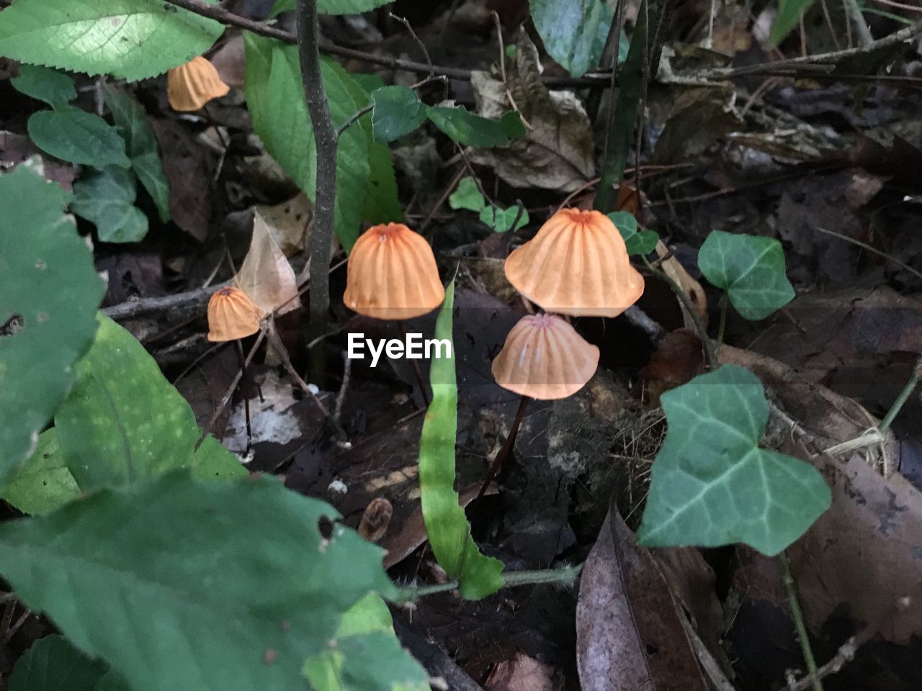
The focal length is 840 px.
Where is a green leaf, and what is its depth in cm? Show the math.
Pixel: (441, 479)
Edge pixels: (450, 283), (464, 595)
Size in the image = √((464 − 450)² + (595 − 283)²) = 312 px
Actual size ≈ 4.8 cm
Depth = focal length × actual size / size in the image = 840 × 4.8 / 312 = 12.9 cm
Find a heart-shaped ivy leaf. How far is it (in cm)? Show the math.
Pixel: (726, 472)
Edge pixels: (685, 385), (766, 553)
Size in the image = √((766 − 685)² + (553 − 385)²) = 187 px
Actual size ≈ 2.6 cm
Depth = focal length × actual size / size in the image = 840 × 2.6 / 187 = 11.7 cm
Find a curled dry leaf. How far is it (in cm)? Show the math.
Pixel: (544, 127)
Edge pixels: (507, 63), (570, 191)
Size in the image = √((570 − 507)² + (191 − 63)²) = 143 px
Actual size ≈ 3.5 cm
Depth = focal length × actual size / size in the image = 840 × 3.5 / 143 = 20.6 cm
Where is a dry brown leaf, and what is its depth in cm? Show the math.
Pixel: (267, 273)
Edge pixels: (253, 214), (279, 313)
Size in the image = √((279 − 253)² + (313 − 214)²) = 102 px
Actual size ≈ 2.2 cm
Depth = focal length × actual size / size in the image = 840 × 2.2 / 102 = 18.1 cm
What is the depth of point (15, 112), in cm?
19.9
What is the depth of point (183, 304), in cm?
18.5
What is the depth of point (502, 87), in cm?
20.6
